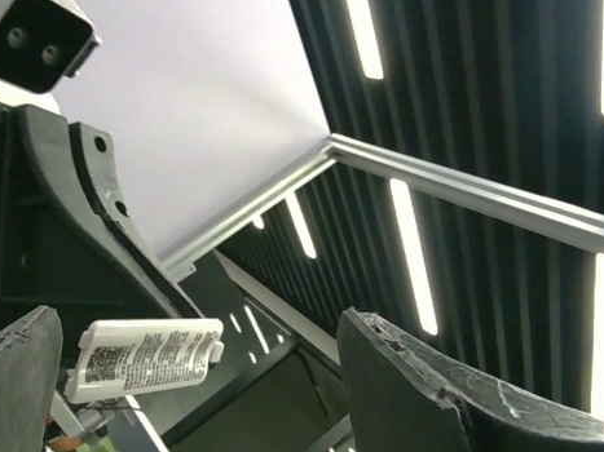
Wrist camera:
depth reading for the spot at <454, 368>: 0.10m
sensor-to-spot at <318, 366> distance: 4.28m
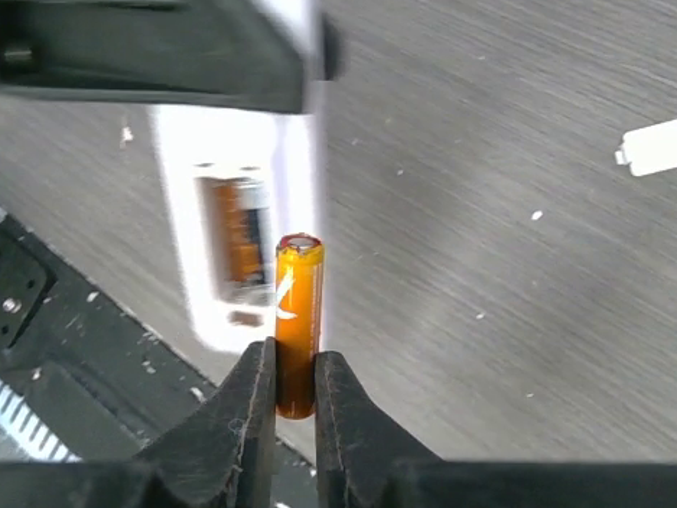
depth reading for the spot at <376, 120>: 0.38m
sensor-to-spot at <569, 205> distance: 0.34m
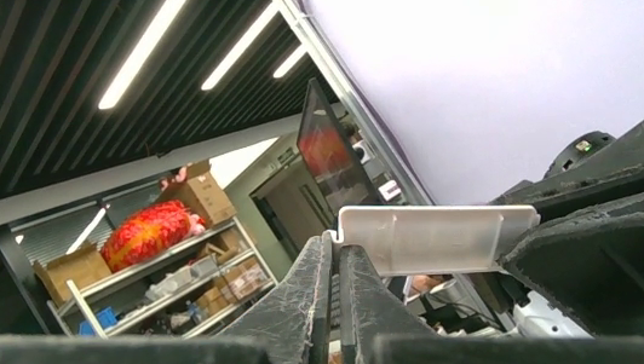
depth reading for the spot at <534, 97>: 0.71m
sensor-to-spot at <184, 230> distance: 3.95m
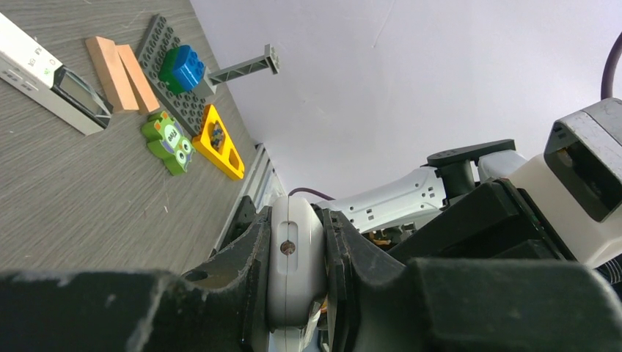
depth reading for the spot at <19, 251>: 0.21m
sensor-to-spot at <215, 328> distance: 0.05m
